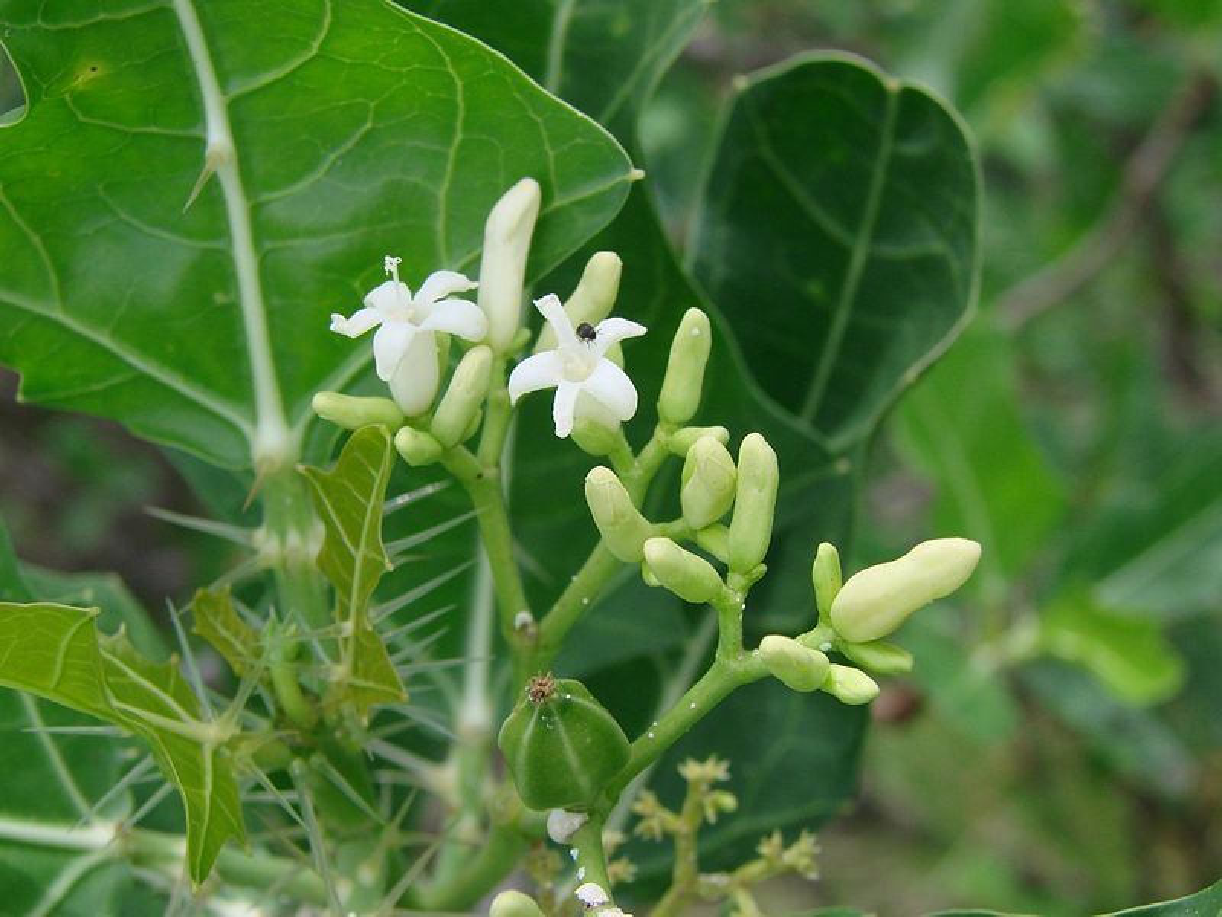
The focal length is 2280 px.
**Question:** I need the length of the lobed leaf seen at x=358, y=564.
1. 4.2 cm 2. 2.1 cm
**Answer:** 2.

**Question:** How wide is the cluster of flower buds seen at x=866, y=618, for grasping purposes? Measure in centimetres.
**Answer:** 1.0 cm

**Question:** 1 cm: is the large green leaf seen at x=840, y=236 wider than that?
1. No 2. Yes
**Answer:** 2.

**Question:** For my lab report, what is the width of the yellow-green flower bud seen at x=507, y=262? Measure in centimetres.
**Answer:** 0.3 cm

